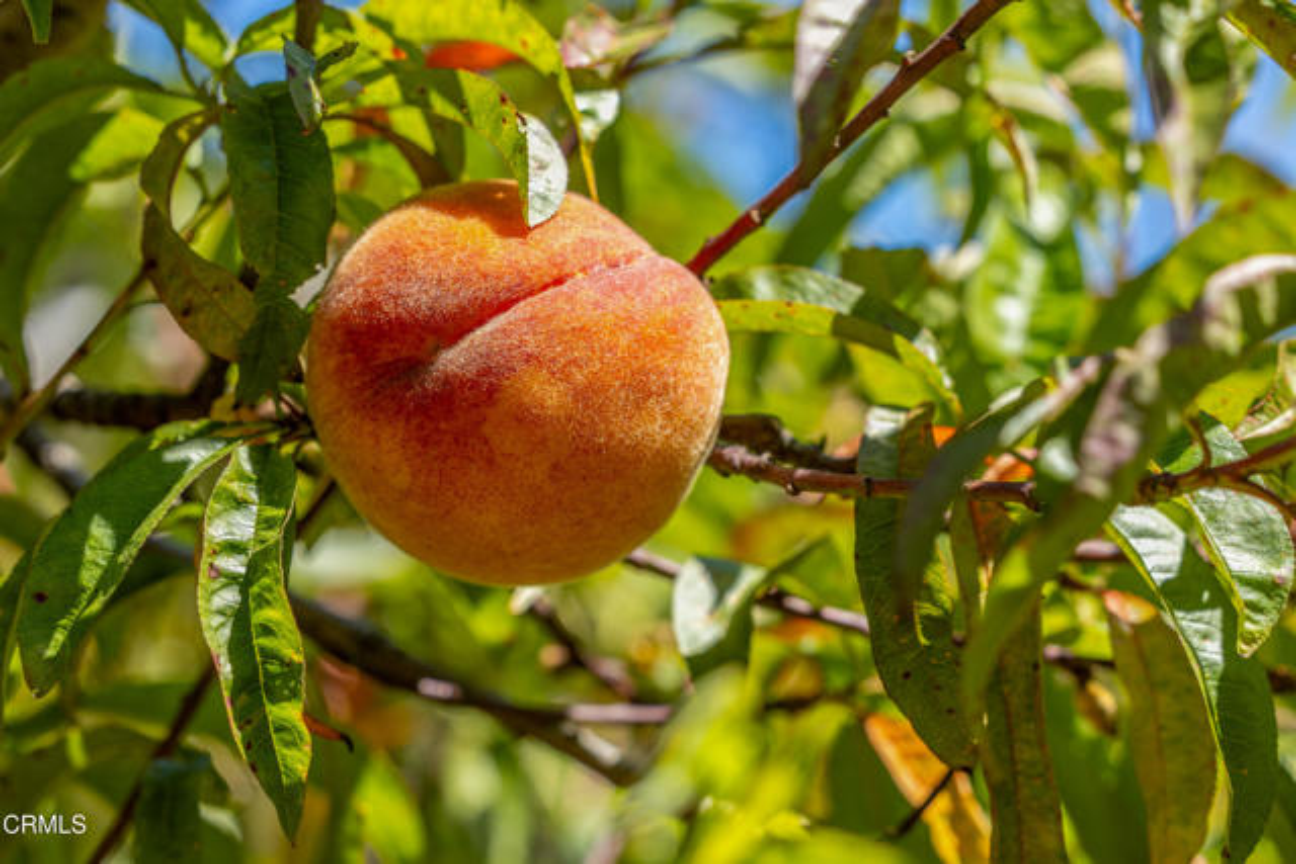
grip width for the ripe peach at pixel (513, 383) = 3 inches.
